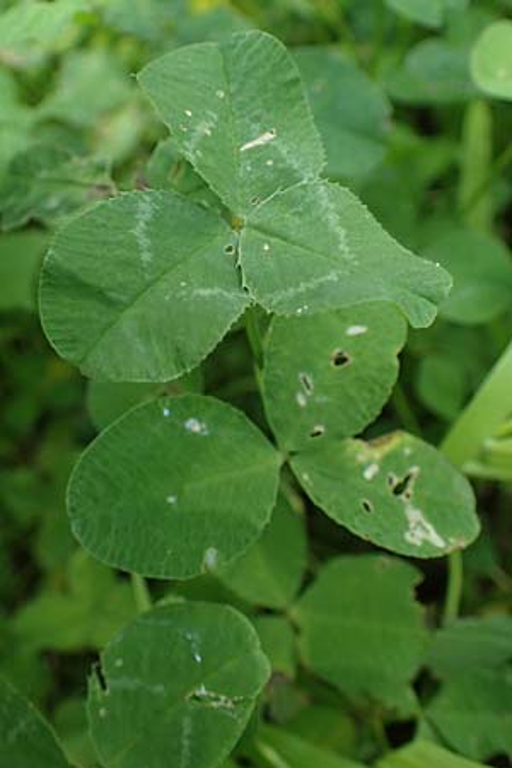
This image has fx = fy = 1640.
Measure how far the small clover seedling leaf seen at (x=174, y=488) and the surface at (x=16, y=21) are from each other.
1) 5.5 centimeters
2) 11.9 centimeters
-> 1
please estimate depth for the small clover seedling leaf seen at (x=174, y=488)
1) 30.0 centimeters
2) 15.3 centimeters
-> 2
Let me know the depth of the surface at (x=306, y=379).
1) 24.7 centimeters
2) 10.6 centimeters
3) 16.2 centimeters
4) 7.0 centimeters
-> 3
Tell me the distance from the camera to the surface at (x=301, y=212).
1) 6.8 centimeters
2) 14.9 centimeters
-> 2
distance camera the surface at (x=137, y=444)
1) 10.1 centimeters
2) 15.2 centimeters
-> 2
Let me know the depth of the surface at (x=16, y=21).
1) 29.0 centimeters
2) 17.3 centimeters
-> 2
